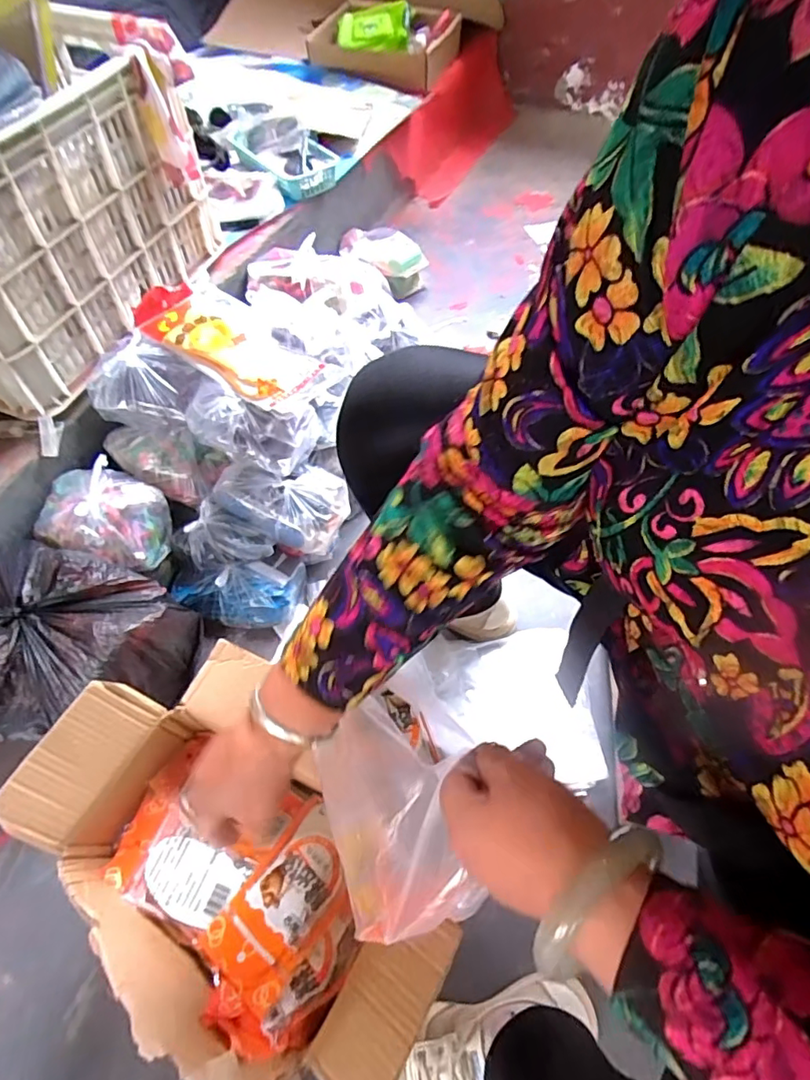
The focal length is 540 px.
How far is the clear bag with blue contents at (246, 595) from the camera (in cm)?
76.9
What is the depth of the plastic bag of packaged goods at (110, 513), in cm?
75.6
